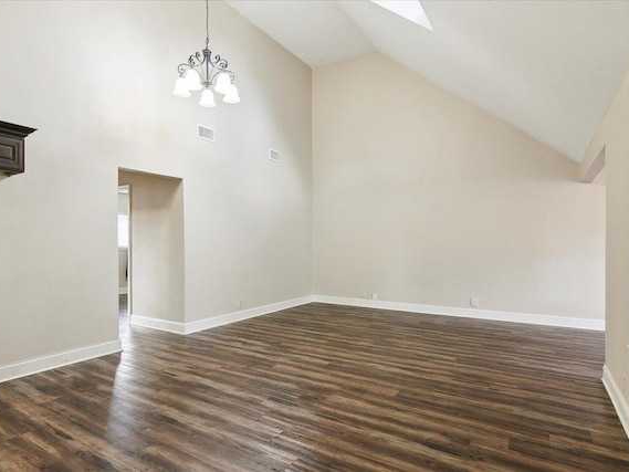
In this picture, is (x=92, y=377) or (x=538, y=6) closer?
(x=538, y=6)

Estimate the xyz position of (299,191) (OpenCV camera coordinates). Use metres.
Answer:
(-0.30, -0.85, 7.37)

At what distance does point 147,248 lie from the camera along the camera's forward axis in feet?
18.1

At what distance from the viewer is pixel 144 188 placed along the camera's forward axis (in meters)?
5.52

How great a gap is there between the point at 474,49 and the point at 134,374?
446cm

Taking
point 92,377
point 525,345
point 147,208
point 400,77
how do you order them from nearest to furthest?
point 92,377
point 525,345
point 147,208
point 400,77

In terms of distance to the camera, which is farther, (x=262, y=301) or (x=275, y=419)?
(x=262, y=301)

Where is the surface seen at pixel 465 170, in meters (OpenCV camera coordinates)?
(2.46, -1.06, 6.33)

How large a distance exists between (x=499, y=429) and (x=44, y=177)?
4.40 metres

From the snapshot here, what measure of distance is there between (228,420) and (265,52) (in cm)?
583

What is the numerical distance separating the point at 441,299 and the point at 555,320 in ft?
5.22

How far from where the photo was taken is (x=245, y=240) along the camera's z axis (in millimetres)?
6083

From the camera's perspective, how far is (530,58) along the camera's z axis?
3125 mm

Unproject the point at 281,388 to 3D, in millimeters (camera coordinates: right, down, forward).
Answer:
(-285, 1296, 3250)

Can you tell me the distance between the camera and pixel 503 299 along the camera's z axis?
602cm

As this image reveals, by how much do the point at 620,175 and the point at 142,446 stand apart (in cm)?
363

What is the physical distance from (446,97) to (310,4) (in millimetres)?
2623

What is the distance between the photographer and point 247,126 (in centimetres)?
609

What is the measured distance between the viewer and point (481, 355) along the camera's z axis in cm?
422

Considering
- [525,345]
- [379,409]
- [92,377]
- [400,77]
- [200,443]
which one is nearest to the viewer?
[200,443]

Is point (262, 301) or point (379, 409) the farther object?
point (262, 301)

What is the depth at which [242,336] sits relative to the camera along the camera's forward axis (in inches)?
195

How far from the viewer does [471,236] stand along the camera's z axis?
628cm
